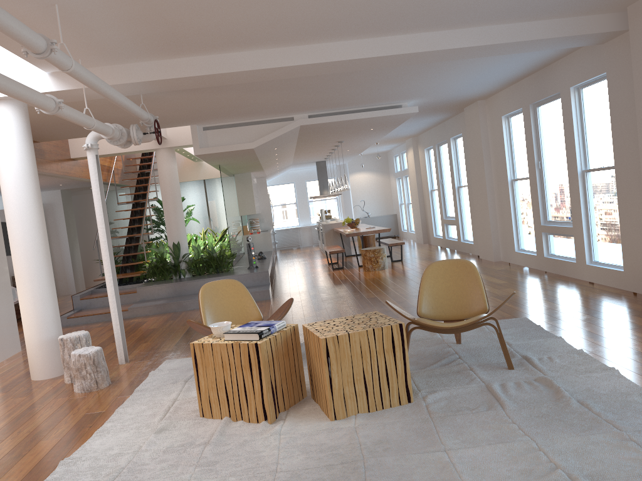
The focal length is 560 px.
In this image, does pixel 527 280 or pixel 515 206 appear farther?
pixel 515 206

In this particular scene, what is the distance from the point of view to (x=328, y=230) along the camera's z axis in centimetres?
1350

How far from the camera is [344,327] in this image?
11.7ft

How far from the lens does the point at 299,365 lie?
381cm

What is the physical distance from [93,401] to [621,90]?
5.72 m

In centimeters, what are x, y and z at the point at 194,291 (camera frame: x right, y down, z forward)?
(-201, 81, 883)

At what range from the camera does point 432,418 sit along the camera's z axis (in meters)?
3.21

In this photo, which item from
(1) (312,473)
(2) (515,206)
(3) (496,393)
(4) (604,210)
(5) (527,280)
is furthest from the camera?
(2) (515,206)

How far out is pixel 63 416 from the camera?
4089 millimetres

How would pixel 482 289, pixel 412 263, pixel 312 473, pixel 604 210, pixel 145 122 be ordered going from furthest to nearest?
1. pixel 412 263
2. pixel 604 210
3. pixel 145 122
4. pixel 482 289
5. pixel 312 473

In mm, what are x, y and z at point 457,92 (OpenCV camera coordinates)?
(2002, -2176, 8161)

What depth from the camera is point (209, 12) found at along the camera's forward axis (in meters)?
4.04

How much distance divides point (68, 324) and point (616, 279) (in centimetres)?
728

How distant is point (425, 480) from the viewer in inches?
100

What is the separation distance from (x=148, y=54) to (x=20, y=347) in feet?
13.4

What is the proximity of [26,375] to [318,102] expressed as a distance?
4807 mm

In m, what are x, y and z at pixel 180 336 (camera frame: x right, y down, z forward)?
(-1.62, 1.11, 6.43)

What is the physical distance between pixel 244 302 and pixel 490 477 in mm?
3010

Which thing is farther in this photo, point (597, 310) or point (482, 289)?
point (597, 310)

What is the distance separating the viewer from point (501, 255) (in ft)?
30.7

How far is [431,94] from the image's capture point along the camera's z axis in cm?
810

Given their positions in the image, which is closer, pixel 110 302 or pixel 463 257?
pixel 110 302

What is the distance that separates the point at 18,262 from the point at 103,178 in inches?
234
